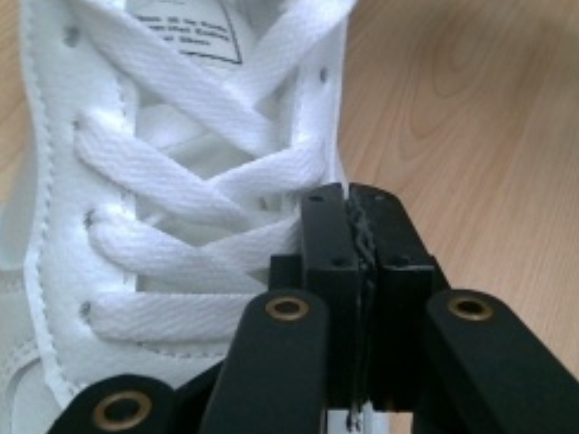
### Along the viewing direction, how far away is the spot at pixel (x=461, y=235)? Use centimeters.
Estimated at 21.6 cm.

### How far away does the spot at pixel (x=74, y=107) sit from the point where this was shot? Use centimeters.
It's 9.6 cm away.

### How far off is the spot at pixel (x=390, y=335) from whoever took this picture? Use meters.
Its depth is about 0.079 m.

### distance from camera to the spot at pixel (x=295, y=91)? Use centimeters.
It's about 10.3 cm away.

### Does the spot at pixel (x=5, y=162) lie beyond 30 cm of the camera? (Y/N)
N

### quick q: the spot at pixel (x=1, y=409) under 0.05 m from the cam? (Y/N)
N

